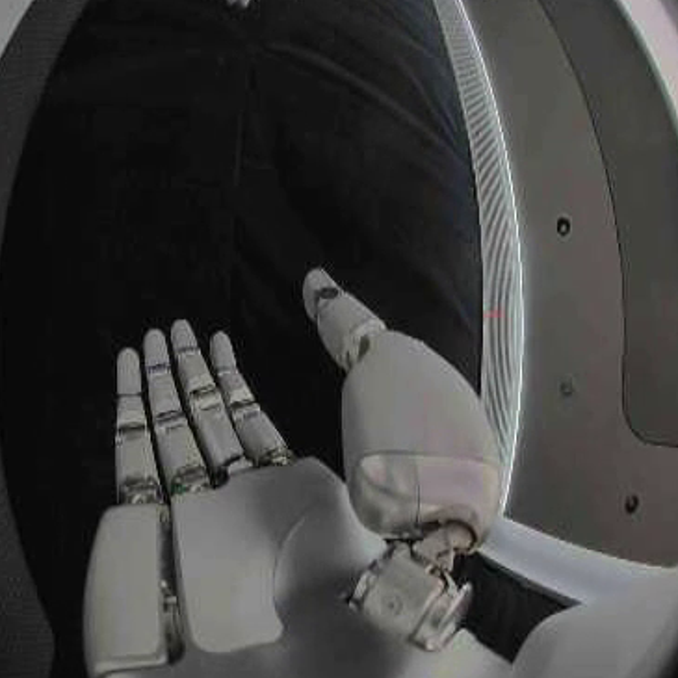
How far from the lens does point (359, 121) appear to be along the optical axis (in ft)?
2.44

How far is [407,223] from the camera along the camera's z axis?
0.86 meters

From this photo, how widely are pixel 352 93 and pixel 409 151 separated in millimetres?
301

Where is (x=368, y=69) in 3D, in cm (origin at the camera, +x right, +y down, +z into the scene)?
(15.9, -86.4, 78.7)

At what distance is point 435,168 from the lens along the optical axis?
100.0cm

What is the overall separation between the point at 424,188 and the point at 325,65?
539mm

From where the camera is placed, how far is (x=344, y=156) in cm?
70.3

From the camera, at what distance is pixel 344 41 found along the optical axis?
722 mm

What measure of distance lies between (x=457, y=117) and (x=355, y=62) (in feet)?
2.69

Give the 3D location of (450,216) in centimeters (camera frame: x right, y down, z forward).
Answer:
(52.4, -43.6, 105.0)

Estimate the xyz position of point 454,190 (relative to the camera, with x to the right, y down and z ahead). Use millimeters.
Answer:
(583, -564, 1089)

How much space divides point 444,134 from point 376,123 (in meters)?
0.55

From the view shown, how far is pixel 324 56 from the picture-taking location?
66.7 centimetres

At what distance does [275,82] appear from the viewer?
0.57 m

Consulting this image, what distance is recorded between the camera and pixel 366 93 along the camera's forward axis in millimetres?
772

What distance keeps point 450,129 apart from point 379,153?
2.296 feet

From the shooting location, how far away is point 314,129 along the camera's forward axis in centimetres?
64.3

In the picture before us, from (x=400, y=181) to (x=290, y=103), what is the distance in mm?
452
